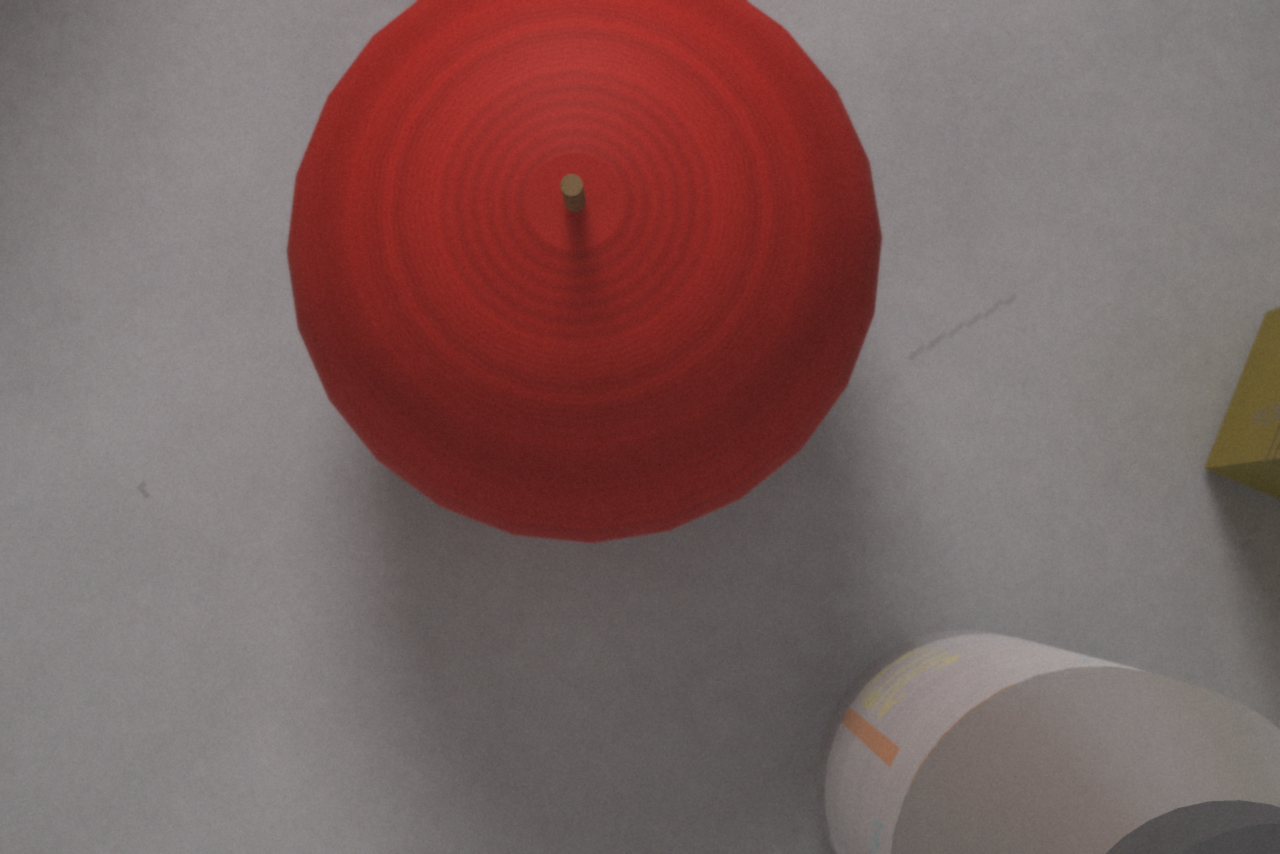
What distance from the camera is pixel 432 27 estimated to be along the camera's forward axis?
23.3cm

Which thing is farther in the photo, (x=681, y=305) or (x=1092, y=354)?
(x=1092, y=354)

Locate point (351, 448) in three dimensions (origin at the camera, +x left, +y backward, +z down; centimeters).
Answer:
(4.5, -29.2, 0.3)

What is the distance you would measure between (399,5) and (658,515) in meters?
0.10

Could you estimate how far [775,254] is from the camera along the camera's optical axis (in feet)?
0.74

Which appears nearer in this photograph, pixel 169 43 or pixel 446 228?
pixel 446 228

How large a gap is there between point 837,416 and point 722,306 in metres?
0.07

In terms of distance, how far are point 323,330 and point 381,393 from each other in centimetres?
1.3

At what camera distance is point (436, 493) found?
0.24m

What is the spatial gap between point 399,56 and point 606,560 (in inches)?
3.63

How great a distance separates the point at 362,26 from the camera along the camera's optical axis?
29.6cm

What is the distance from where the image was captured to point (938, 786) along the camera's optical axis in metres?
0.19

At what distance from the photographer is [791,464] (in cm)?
29.2

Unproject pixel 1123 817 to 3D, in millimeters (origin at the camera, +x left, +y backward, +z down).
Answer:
(-42, -165, 34)

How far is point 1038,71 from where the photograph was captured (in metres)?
0.30

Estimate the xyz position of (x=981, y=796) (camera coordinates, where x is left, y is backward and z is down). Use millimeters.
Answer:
(-33, -182, 36)

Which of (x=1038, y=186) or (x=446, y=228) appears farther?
(x=1038, y=186)

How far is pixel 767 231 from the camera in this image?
8.87 inches

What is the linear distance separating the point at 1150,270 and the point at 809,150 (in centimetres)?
8.7

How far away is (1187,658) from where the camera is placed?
29.0 cm

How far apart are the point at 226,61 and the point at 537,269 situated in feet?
0.33
